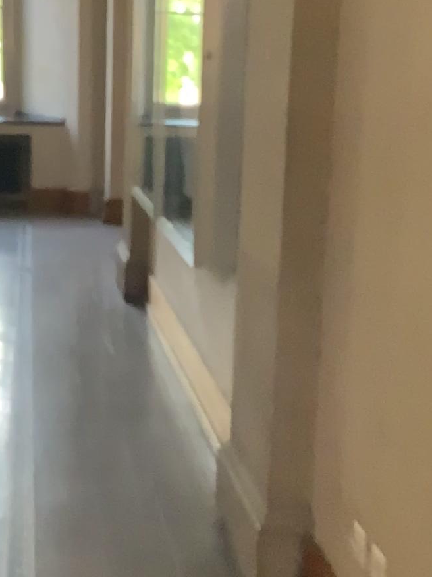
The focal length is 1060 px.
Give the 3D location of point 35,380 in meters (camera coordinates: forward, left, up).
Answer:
(4.67, 0.80, -0.41)

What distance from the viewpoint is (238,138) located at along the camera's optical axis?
3.27 m

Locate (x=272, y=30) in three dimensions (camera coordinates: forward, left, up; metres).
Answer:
(2.73, -0.15, 0.66)

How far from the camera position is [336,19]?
8.23 feet

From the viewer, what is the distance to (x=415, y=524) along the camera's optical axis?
2103mm

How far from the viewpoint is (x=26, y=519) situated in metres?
3.28

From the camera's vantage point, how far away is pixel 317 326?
2702 mm

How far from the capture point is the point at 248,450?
2.94 meters

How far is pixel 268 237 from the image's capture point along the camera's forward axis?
2.74 meters

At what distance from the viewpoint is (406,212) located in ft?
7.05

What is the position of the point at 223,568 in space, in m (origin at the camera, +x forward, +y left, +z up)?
(3.06, -0.02, -0.80)

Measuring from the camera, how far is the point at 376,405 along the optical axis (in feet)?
7.62
